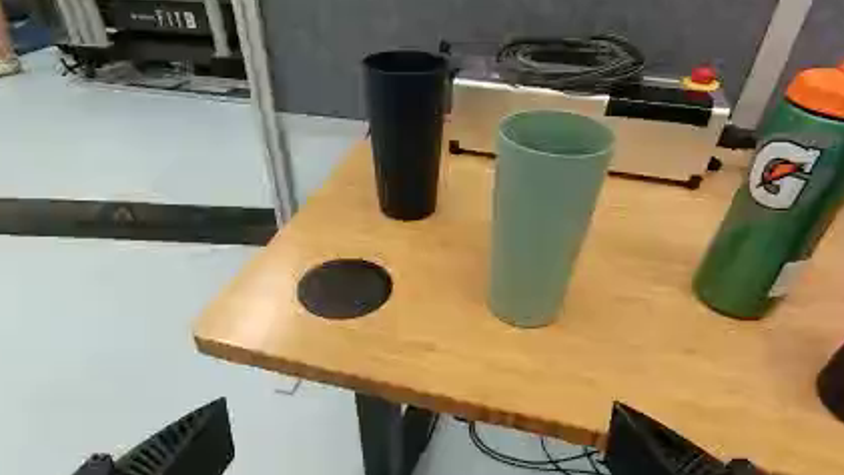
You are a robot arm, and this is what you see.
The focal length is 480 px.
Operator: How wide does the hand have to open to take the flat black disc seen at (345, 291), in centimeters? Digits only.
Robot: 9.2
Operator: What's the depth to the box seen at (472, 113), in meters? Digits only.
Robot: 0.666
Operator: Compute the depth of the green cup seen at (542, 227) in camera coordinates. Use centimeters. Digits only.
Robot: 35.7
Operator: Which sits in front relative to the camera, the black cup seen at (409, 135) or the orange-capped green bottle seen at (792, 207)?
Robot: orange-capped green bottle
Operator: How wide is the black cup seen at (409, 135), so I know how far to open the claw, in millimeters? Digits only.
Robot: 76
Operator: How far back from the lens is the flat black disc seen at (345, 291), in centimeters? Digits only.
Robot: 46.7
